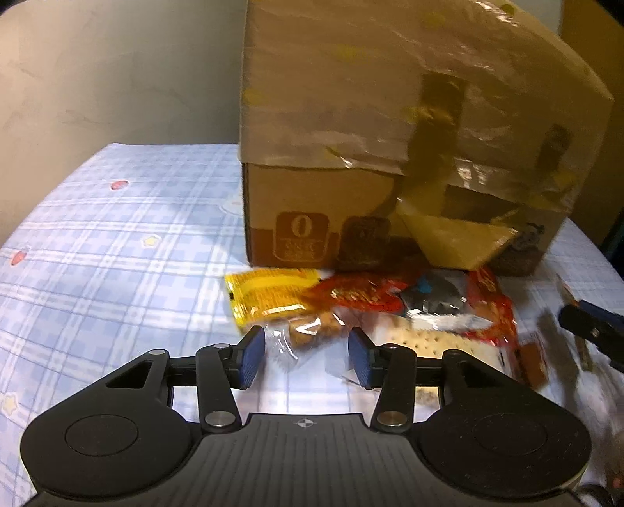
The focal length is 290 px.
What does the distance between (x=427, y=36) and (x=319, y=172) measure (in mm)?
99

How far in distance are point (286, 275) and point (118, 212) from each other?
0.199 meters

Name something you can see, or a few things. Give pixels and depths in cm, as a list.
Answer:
- taped cardboard box (389, 137): 14.5 cm
- yellow packet (269, 296): 17.9 cm
- cracker packet (428, 343): 15.9 cm
- blue plaid sheet (117, 254): 20.8 cm

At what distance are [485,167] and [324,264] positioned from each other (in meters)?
0.131

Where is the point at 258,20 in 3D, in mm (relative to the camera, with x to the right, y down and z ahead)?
(-25, -113, 98)

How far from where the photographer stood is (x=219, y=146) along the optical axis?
382mm

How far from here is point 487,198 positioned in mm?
160

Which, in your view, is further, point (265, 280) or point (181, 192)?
point (181, 192)

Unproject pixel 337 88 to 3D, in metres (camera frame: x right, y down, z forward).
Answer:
(0.012, -0.087, 0.126)

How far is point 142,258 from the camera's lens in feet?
0.684

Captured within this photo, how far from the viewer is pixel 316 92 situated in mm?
128

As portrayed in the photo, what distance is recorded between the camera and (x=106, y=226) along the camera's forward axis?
0.233 m

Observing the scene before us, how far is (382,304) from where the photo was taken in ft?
0.584

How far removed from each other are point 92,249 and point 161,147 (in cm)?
24.5

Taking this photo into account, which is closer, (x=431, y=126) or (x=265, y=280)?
(x=431, y=126)

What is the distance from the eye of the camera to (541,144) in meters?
0.135

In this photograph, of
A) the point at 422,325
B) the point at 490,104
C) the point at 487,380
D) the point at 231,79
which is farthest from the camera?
the point at 231,79

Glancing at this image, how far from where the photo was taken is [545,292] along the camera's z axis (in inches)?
8.49
